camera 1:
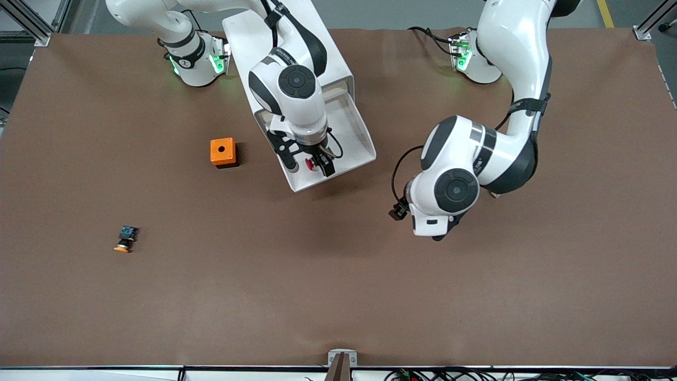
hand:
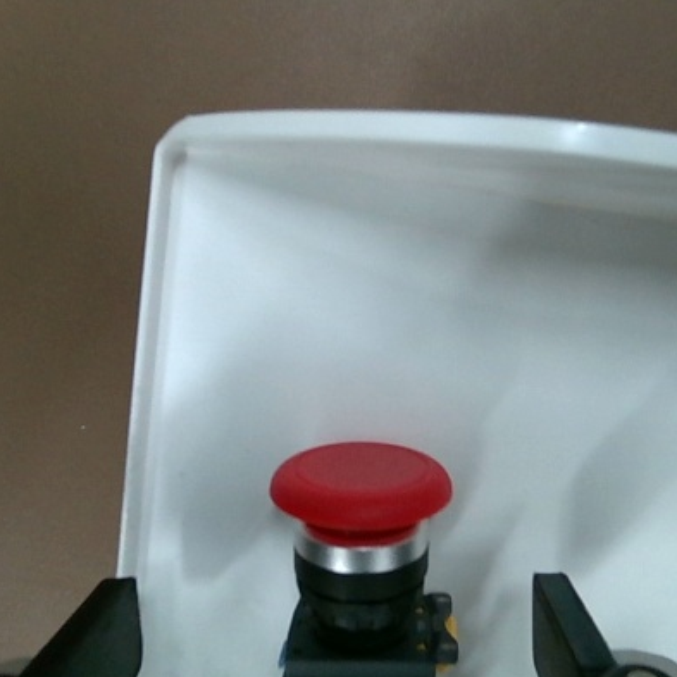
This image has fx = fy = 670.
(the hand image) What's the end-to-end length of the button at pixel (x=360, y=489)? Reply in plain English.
4.0 cm.
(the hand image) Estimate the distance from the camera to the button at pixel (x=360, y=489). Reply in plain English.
Close to 14.1 cm.
